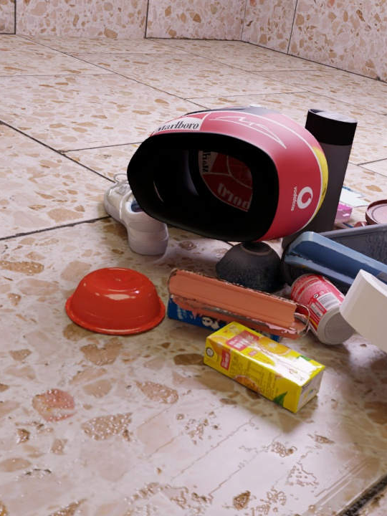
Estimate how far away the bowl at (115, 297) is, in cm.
86.1
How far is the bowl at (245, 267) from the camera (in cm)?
100.6
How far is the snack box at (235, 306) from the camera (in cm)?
88.8
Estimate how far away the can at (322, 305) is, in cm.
89.9
